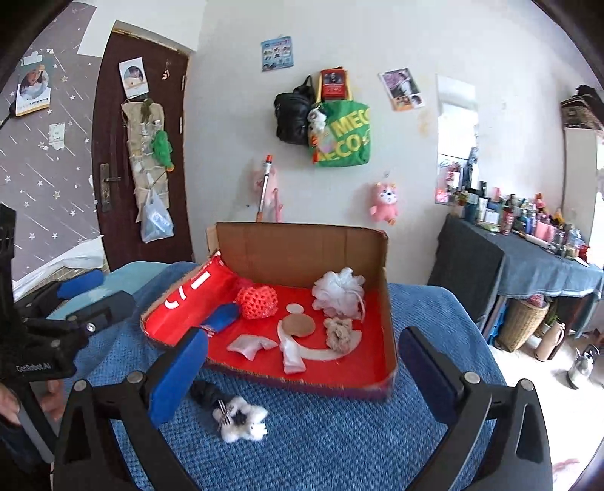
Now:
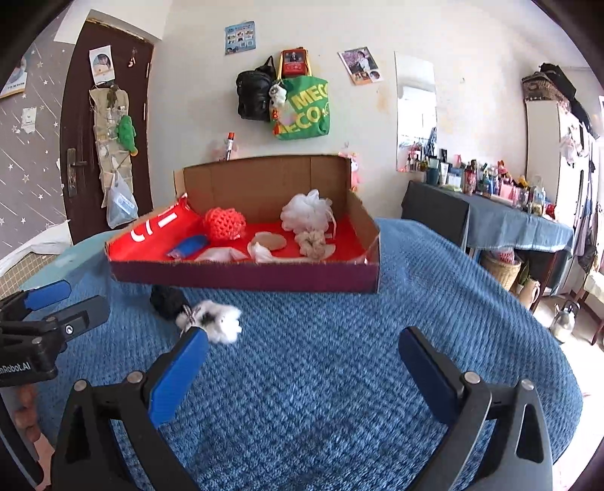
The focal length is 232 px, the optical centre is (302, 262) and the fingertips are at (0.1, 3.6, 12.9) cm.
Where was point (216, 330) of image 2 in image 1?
[246, 433]
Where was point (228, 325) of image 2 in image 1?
[256, 431]
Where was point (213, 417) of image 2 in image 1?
out of view
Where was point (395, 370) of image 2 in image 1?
[379, 478]
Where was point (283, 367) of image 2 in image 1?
[295, 467]
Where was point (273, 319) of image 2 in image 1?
[294, 422]
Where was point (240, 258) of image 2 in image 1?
[269, 348]
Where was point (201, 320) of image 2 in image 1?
[234, 418]
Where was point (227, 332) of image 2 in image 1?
[255, 435]
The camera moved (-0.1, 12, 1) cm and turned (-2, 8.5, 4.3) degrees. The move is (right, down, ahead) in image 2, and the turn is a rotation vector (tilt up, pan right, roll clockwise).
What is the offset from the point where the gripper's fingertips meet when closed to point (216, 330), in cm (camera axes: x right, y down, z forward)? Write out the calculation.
In image 1: (246, 433)
Lens distortion: too large to triangulate
Estimated depth ≈ 17.4 cm
Right of the camera ≈ -7.0 cm
Down from the camera ≈ 5.6 cm
Offset = (right, down, depth) - fingertips = (-7.0, 5.6, 17.4) - (0.1, 3.6, 12.9) = (-7.1, 2.0, 4.5) cm
If I closed now, would that point be between the fingertips? no
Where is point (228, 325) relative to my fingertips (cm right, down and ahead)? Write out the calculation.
In image 1: (256, 431)
Lens distortion: too large to triangulate
Estimated depth ≈ 17.8 cm
Right of the camera ≈ -6.1 cm
Down from the camera ≈ 5.2 cm
Offset = (right, down, depth) - fingertips = (-6.1, 5.2, 17.8) - (0.1, 3.6, 12.9) = (-6.2, 1.6, 4.9) cm
If I closed now, would that point be between the fingertips? no
